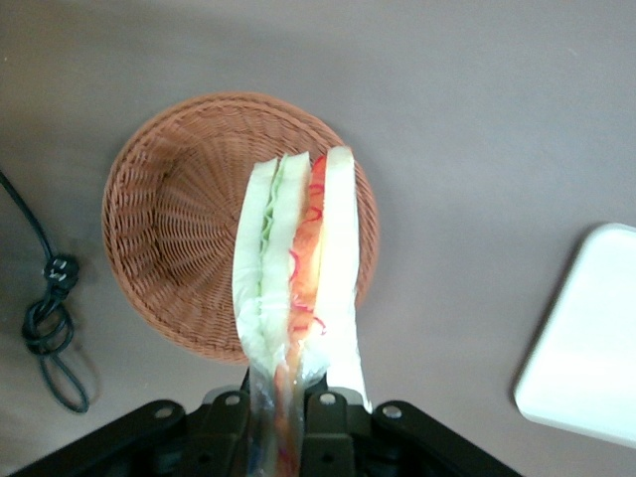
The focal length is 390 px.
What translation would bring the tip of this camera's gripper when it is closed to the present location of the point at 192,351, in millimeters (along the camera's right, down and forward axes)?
(-134, 70, 274)

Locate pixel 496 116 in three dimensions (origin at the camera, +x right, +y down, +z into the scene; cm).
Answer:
(19.1, -13.8, 41.8)

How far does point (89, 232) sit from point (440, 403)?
0.49 meters

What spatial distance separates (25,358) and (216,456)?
0.57 m

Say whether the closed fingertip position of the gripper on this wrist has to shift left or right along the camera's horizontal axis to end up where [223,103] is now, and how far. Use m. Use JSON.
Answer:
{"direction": "left", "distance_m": 0.082}

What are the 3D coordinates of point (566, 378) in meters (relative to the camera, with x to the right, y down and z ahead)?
(0.314, 0.171, 0.488)

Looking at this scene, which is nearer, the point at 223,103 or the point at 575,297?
the point at 223,103

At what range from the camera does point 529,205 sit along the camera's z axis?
440 mm

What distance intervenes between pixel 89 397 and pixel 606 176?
701 millimetres

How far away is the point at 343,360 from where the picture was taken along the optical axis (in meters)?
0.14

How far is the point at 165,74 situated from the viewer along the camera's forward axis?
415 mm

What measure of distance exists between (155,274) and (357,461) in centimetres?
40.0

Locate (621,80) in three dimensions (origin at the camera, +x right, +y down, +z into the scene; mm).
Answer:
(318, -172, 406)

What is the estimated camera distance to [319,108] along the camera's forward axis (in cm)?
41.9

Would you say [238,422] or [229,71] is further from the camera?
[229,71]

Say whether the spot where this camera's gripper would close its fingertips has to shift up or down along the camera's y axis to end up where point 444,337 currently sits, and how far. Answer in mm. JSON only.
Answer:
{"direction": "down", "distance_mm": 66}

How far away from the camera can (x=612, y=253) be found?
44.6 centimetres

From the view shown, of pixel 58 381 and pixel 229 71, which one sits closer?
pixel 229 71

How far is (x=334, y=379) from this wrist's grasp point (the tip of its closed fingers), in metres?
0.04

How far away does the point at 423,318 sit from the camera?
479mm

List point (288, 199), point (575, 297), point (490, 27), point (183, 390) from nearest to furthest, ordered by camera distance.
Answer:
point (288, 199), point (490, 27), point (575, 297), point (183, 390)

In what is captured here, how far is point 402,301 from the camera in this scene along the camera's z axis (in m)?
0.47

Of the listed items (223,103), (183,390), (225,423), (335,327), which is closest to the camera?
(225,423)

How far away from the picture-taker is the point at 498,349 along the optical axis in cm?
48.6

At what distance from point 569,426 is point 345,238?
1.777ft

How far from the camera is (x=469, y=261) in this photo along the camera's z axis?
0.46 m

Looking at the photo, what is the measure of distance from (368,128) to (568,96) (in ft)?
0.71
